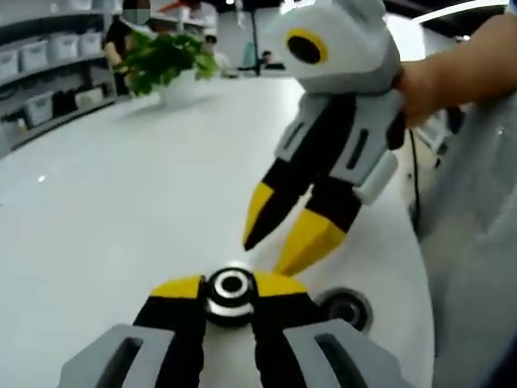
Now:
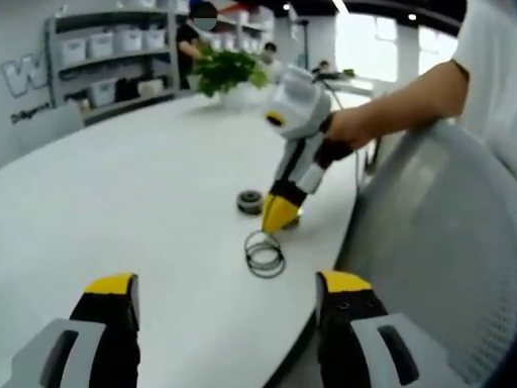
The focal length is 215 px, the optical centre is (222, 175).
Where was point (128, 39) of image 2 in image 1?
[62, 46]
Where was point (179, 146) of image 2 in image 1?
[99, 166]
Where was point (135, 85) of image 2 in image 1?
[73, 97]
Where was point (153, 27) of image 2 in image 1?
[90, 32]
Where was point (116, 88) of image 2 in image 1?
[53, 102]
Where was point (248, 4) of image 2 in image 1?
[190, 0]
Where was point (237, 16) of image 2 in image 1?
[178, 13]
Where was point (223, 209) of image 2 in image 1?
hidden
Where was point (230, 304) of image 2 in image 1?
out of view
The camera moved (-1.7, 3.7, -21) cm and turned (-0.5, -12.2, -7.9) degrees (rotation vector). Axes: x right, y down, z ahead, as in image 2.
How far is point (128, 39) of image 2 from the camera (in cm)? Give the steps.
Same point in image 1: (62, 46)
Lens distortion: too large to triangulate
Depth ≈ 177.4 cm
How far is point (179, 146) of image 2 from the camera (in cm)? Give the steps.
Same point in image 1: (99, 166)
Lens distortion: too large to triangulate
Depth ≈ 58.2 cm
